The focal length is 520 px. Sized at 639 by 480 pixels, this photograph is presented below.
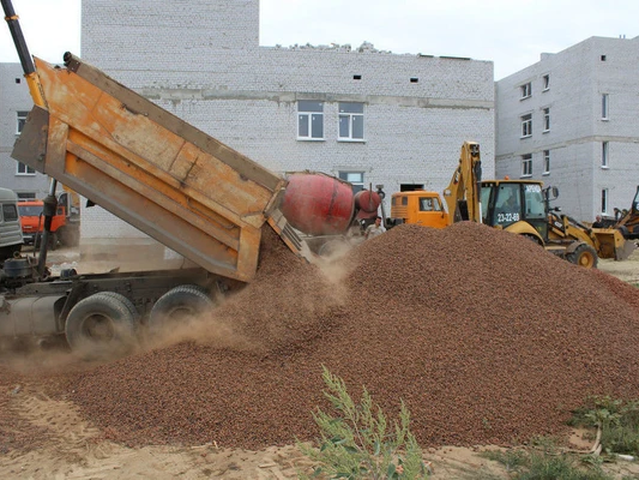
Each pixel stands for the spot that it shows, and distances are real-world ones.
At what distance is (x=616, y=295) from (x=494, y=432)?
149 inches

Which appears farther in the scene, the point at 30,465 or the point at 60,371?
the point at 60,371

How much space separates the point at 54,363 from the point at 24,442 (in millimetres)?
2260

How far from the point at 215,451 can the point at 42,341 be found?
3.89 meters

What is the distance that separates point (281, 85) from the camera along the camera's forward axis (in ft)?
68.3

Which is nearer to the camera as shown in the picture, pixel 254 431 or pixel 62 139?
pixel 254 431

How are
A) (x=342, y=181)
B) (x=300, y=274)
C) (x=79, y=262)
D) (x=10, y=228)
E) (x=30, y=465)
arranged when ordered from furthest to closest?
(x=79, y=262) → (x=342, y=181) → (x=10, y=228) → (x=300, y=274) → (x=30, y=465)

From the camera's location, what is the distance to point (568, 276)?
21.3ft

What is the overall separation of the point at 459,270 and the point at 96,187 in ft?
14.3

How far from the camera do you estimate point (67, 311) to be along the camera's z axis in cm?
649

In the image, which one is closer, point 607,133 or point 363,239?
point 363,239

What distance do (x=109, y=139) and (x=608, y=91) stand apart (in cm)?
2915

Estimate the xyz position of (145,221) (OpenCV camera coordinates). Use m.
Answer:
(-2.00, -0.21, 5.96)

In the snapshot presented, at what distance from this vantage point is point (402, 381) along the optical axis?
4.66 metres

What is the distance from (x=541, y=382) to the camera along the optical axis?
474 cm

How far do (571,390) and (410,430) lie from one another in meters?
1.59

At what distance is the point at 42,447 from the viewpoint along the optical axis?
13.8ft

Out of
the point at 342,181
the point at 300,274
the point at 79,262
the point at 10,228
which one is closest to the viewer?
the point at 300,274

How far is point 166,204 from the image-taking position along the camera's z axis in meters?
5.87

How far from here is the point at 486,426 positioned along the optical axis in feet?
14.0

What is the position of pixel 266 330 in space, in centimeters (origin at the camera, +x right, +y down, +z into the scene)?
(-54, 92, 532)

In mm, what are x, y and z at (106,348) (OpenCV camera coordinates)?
(-2538, 1289, 6151)

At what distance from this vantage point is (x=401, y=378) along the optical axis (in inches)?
184
